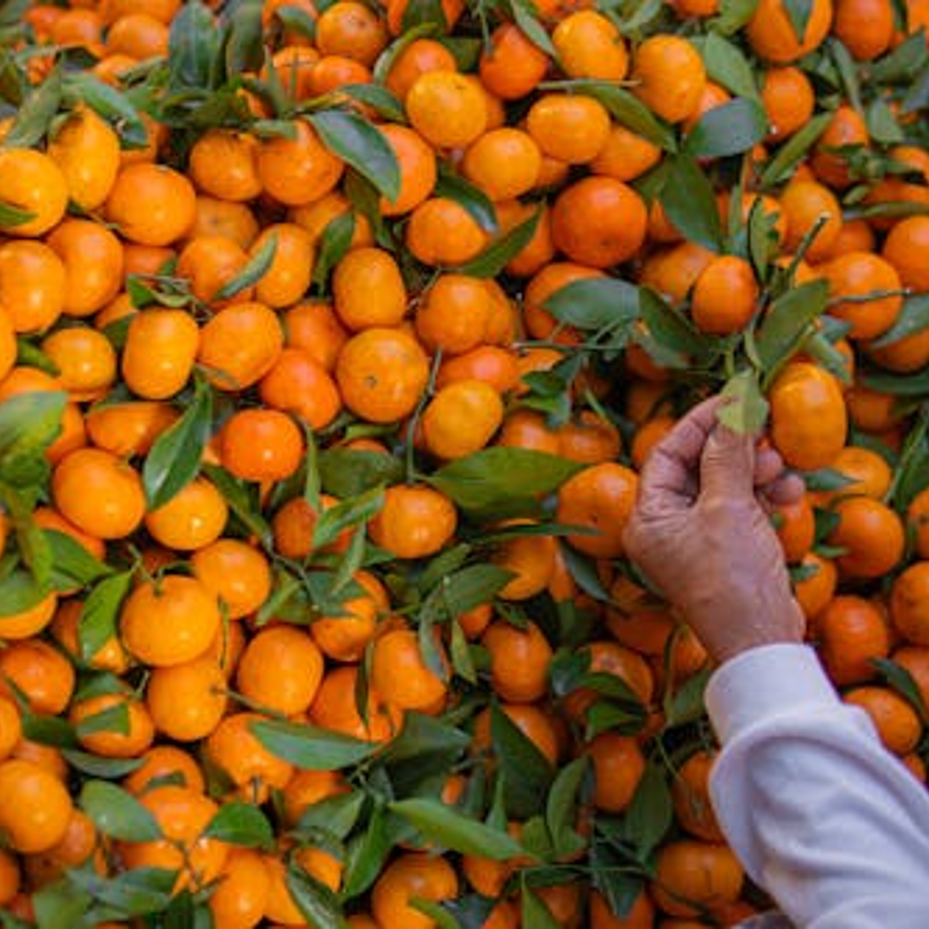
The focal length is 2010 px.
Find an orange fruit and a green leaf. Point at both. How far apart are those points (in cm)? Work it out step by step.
Orange fruit: at (807, 417), depth ~ 108.2 cm
Green leaf: at (500, 481), depth ~ 108.2 cm
Gap in the image plane ~ 16.9 cm
Depth gap = 108.2 - 108.2 = 0.0 cm
Distance = sqrt(gap in the image plane**2 + depth gap**2) = sqrt(16.9**2 + 0.0**2) = 16.9 cm
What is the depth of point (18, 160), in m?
1.039
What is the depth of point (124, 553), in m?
1.063
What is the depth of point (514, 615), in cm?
112.0
